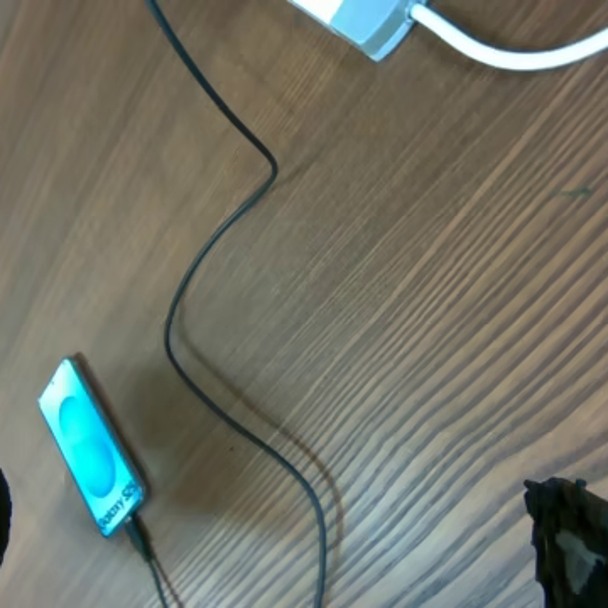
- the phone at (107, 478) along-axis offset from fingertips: 10.7in
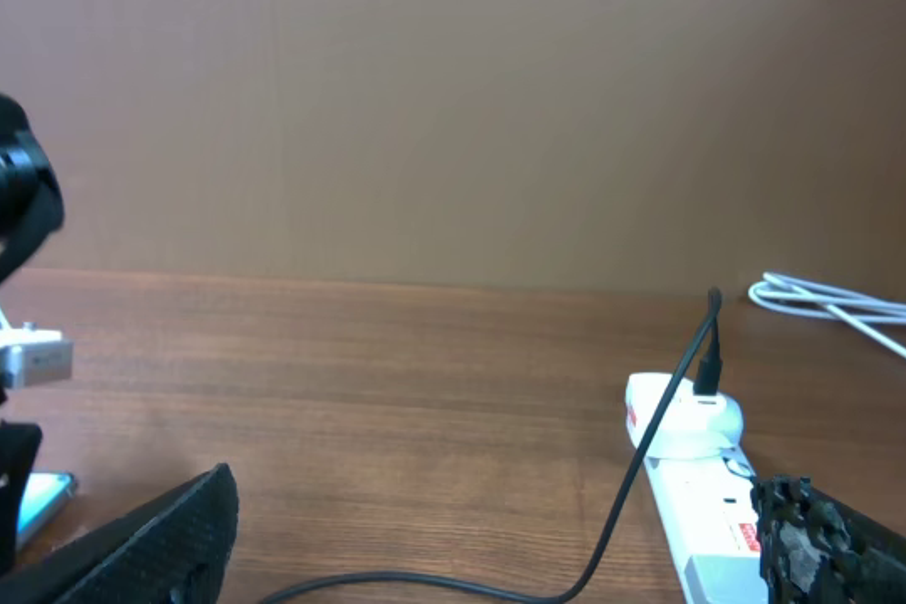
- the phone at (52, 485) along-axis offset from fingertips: 6.8in
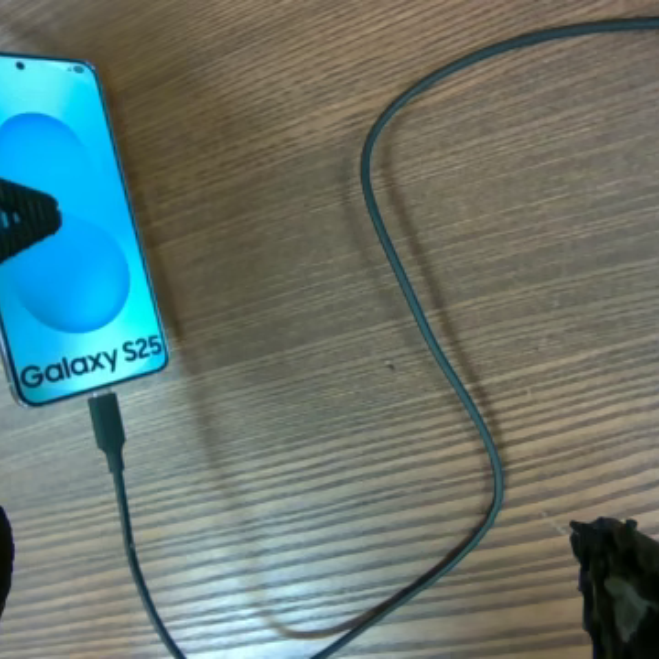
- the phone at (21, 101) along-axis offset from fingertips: 7.7in
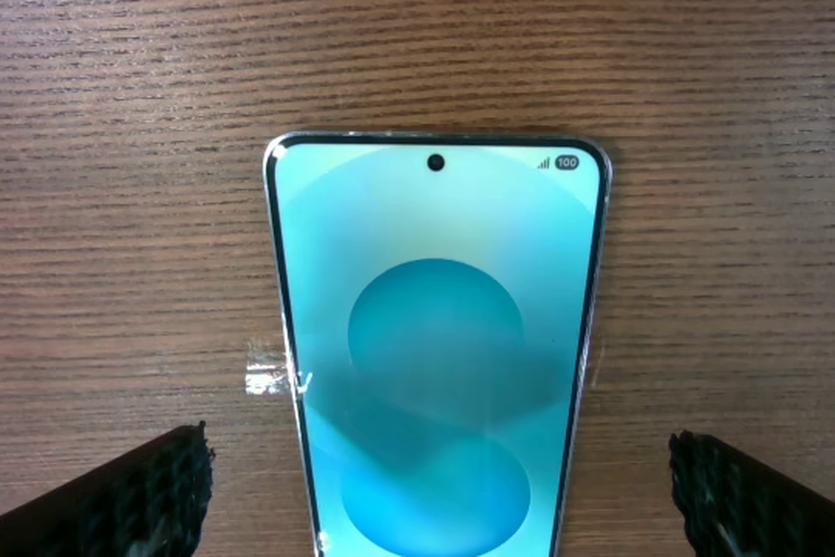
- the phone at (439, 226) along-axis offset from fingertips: 1.2in
